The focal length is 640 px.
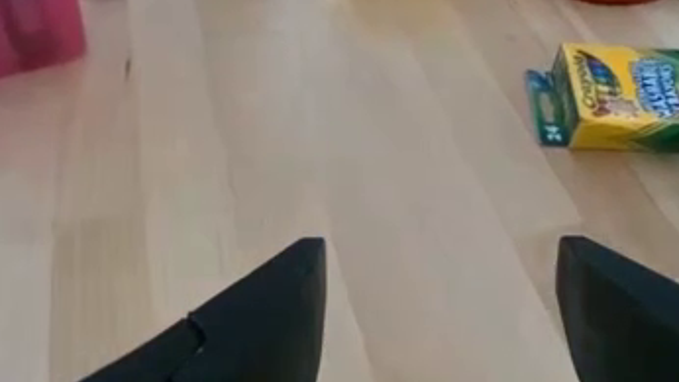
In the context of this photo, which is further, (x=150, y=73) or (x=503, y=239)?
(x=150, y=73)

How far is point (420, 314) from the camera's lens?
313mm

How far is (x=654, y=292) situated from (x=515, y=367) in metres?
0.229

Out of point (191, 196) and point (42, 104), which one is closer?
point (191, 196)

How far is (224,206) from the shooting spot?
0.355 meters

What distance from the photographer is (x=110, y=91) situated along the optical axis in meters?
0.414

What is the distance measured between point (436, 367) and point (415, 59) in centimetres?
22.0

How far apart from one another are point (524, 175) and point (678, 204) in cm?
8.9

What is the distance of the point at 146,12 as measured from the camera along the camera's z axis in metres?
0.465

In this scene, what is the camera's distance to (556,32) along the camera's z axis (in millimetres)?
455

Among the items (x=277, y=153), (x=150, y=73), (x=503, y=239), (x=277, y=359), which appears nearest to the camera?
(x=277, y=359)

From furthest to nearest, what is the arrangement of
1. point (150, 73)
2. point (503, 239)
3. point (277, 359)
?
point (150, 73)
point (503, 239)
point (277, 359)

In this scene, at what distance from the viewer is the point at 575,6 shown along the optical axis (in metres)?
0.475

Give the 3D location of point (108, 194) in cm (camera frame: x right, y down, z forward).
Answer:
(-12.6, 0.2, 36.1)

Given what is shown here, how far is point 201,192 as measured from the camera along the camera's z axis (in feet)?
1.186

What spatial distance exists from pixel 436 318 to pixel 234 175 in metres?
0.141

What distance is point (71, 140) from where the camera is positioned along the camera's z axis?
38.7 cm

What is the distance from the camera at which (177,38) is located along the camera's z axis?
1.468 ft

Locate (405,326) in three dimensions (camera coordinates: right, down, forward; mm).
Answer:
(32, 65, 309)

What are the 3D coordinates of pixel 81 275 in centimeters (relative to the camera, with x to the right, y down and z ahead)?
(-12.7, 4.1, 32.9)

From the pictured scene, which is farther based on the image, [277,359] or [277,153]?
[277,153]

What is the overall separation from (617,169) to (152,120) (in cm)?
28.4

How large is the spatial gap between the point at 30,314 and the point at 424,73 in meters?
0.269
